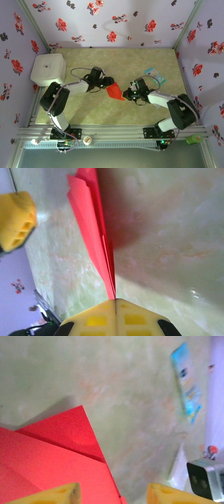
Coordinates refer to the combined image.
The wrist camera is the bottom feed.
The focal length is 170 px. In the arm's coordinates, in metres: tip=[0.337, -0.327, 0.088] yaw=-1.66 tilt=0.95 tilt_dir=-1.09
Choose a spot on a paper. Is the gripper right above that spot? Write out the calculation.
Paper: pixel (57, 454)
Where the gripper would land: (53, 460)
Offset right in the picture ≈ 0.004 m
Offset up in the picture ≈ 0.004 m
Picture right, in the arm's axes = (cos(yaw), sin(yaw)) = (cos(-1.66), sin(-1.66)) = (-0.089, -0.996)
Picture up, in the arm's axes = (-sin(yaw), cos(yaw)) = (0.996, -0.089)
Move = offset right · picture right + offset up · picture up = 0.004 · (-0.089, -0.996) + 0.004 · (0.996, -0.089) = (0.004, -0.004) m
Goal = tip + move = (0.337, -0.327) + (0.004, -0.004) = (0.341, -0.331) m
Length of the move = √(0.004² + (-0.004)²) = 0.006 m
Lined up (within 0.02 m)? 0.006 < 0.02, so yes
